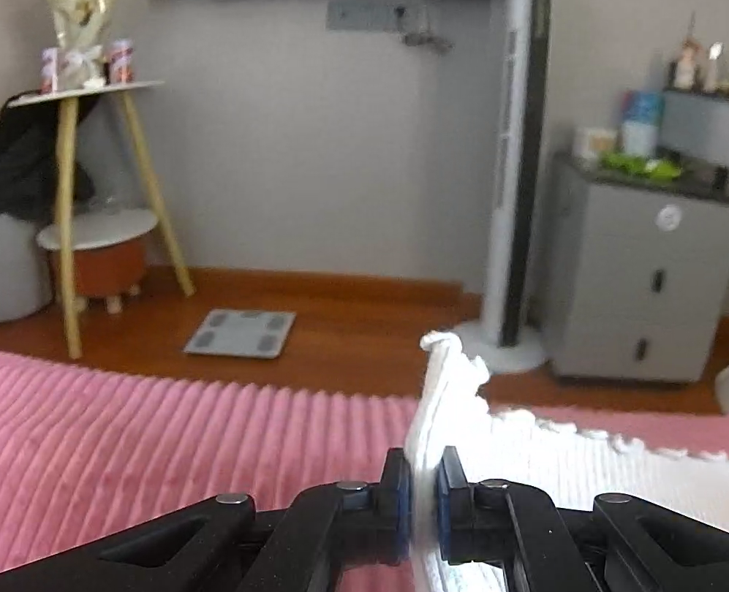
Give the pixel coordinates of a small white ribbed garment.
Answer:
(670, 501)

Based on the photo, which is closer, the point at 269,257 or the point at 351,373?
the point at 351,373

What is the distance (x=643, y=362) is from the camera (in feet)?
4.002

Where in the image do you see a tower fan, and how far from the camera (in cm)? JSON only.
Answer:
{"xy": [517, 165], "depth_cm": 124.8}

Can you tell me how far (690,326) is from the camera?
116.0 centimetres

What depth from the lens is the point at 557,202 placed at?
1293 mm

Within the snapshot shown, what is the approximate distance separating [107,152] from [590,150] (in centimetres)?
147.4

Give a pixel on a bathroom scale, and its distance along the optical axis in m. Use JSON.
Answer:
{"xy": [240, 333], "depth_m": 1.521}

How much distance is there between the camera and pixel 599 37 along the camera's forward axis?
4.189 feet

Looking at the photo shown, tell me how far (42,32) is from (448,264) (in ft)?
5.317

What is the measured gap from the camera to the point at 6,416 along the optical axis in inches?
11.96

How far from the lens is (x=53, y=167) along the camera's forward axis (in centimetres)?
147.7

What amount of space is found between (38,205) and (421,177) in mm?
1180

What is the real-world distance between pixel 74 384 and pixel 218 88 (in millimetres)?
1410

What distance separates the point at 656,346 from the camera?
3.921ft

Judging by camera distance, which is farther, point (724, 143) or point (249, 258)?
point (249, 258)

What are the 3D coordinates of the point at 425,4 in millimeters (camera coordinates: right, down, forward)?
(157, -825, 1388)

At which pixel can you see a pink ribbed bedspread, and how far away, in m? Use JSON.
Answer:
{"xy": [48, 465], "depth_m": 0.269}

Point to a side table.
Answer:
(85, 91)

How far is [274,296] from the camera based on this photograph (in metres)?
1.754

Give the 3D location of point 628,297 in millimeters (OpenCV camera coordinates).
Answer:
(602, -1, 1159)

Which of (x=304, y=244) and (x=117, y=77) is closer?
(x=117, y=77)
